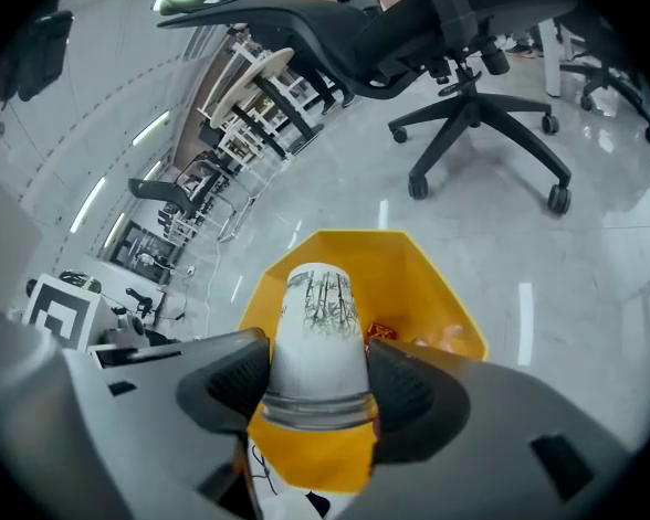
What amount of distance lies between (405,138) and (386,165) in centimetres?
16.7

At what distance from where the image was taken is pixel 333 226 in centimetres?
62.2

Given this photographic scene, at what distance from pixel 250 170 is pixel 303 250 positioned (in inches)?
133.88

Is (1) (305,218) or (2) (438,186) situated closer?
(2) (438,186)

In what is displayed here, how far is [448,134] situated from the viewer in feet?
1.054

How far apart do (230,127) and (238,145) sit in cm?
168.0

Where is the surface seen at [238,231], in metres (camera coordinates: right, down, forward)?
(-0.764, -0.256, 1.355)

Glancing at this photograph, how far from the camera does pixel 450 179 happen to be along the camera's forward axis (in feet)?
1.325

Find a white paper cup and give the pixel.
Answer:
(312,335)

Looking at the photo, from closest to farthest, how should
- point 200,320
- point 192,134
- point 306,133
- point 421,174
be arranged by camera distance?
point 421,174 → point 200,320 → point 306,133 → point 192,134

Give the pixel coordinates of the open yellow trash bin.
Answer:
(434, 294)

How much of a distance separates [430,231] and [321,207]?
48.1 centimetres

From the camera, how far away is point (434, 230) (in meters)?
0.381

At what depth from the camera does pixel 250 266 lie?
89.7 centimetres

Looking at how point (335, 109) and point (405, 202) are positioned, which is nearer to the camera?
point (405, 202)

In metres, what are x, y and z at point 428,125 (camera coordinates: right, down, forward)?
(0.460, -0.592, 0.552)

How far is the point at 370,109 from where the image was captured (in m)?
0.971

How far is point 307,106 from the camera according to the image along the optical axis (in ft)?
9.241

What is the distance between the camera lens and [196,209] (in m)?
1.113
